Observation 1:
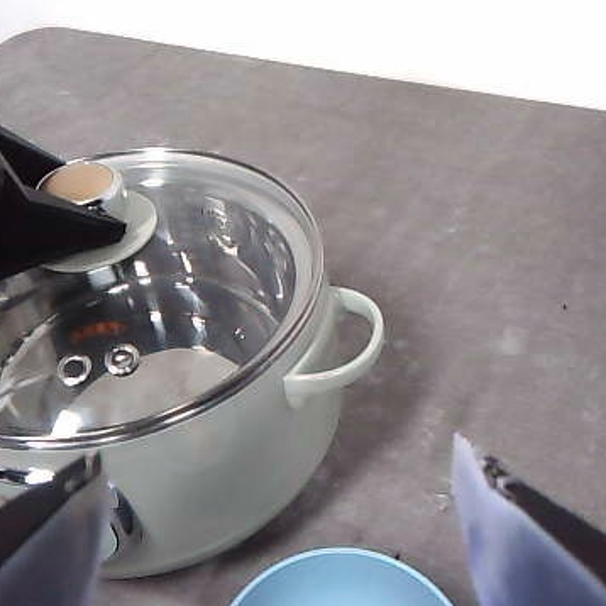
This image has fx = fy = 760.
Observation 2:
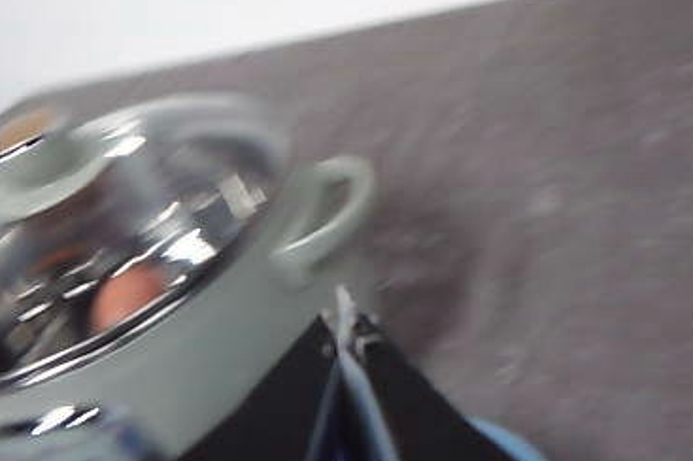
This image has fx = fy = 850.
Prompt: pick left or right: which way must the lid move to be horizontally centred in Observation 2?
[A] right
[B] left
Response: A

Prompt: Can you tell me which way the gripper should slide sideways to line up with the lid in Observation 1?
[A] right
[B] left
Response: B

